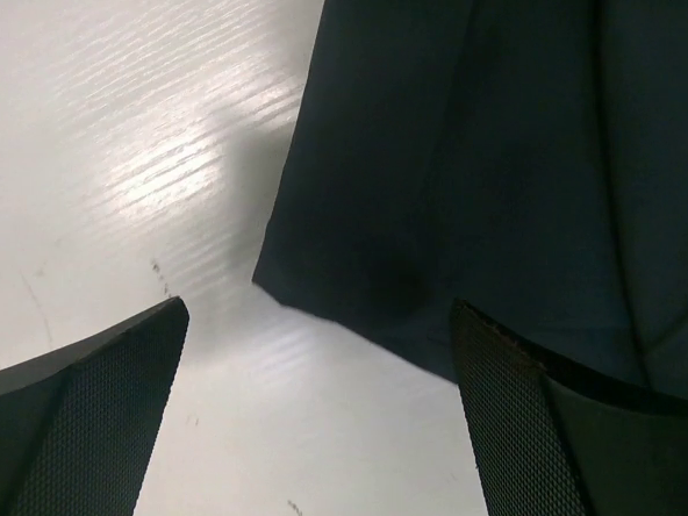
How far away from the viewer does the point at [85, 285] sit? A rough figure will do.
18 cm

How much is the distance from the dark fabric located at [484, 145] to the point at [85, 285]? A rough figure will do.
16 cm

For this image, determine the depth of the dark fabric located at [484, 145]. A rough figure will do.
16 cm

